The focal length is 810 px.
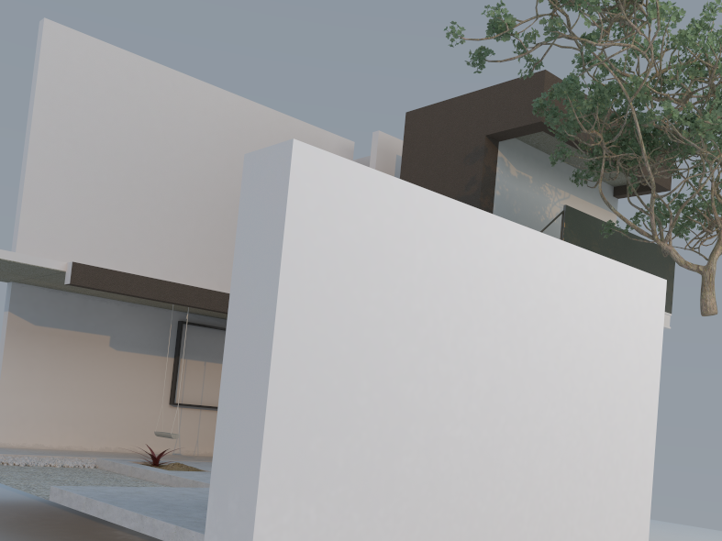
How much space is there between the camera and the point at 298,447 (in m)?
4.44

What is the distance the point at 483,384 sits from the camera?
5.51m

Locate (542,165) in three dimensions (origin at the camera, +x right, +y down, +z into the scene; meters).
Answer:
(2.86, -1.64, 12.95)

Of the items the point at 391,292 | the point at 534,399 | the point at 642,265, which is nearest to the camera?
the point at 391,292

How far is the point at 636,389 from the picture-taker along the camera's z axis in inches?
269

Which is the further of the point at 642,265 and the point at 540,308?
the point at 642,265

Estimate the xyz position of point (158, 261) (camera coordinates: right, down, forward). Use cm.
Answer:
(-303, -12, 1235)

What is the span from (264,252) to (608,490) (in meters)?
3.72

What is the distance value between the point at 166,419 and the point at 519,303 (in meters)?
7.82

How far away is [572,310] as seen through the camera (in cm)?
627

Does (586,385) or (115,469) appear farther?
(115,469)

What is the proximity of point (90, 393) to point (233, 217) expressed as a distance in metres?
3.62

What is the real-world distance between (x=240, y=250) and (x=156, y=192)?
8.06 metres

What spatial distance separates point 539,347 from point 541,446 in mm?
743

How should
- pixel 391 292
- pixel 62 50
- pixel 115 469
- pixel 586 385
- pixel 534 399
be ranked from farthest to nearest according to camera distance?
pixel 62 50 > pixel 115 469 > pixel 586 385 > pixel 534 399 > pixel 391 292

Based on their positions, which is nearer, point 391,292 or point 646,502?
point 391,292

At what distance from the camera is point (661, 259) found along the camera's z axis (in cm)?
1301

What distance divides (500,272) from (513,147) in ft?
23.4

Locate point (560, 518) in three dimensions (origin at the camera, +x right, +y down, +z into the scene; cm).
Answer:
(154, 190, 602)

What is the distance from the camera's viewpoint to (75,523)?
30.2 feet

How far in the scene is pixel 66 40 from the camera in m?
11.8

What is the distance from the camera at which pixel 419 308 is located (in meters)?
5.15

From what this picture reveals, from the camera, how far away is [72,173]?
1161cm
